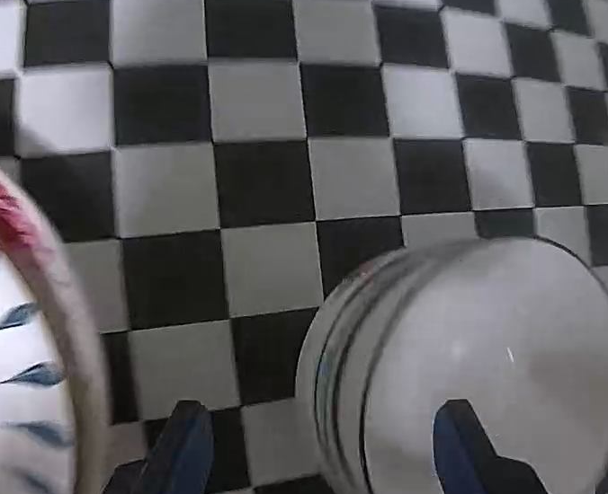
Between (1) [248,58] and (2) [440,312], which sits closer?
(2) [440,312]

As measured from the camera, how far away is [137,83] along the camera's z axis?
232 mm

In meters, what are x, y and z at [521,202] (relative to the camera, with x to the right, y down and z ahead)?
(0.121, -0.026, 0.291)

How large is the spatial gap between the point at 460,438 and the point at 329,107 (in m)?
0.192

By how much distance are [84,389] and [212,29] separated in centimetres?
17.0

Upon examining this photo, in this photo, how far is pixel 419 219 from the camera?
0.270 metres

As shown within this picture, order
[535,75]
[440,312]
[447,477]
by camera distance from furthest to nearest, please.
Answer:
[535,75] > [440,312] > [447,477]

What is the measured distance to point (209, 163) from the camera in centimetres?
24.0

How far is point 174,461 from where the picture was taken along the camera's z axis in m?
0.095

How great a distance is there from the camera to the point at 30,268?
0.578ft

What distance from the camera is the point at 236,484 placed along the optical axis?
23.0 centimetres

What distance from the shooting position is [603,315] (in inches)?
7.05

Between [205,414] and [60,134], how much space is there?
0.521 feet

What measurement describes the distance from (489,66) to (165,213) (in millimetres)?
199

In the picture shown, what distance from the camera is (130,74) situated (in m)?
0.231

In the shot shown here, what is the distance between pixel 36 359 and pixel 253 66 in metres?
0.161

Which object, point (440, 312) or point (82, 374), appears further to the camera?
point (82, 374)

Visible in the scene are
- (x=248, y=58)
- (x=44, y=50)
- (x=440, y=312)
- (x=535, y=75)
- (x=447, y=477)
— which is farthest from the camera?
(x=535, y=75)

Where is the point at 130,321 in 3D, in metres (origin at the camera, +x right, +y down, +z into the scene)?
(-0.073, 0.031, 0.223)

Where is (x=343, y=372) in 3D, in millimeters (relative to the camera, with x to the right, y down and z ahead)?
(12, 39, 168)

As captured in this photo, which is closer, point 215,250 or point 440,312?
point 440,312

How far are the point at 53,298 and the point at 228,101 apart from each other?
0.120 m

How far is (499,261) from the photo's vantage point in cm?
16.4
